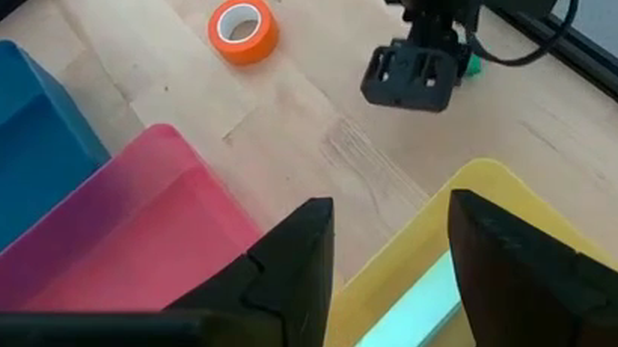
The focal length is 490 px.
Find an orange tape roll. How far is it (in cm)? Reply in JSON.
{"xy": [244, 9], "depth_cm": 46.0}
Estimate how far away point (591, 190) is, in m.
0.360
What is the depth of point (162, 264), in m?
0.401
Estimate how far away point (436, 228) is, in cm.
35.4
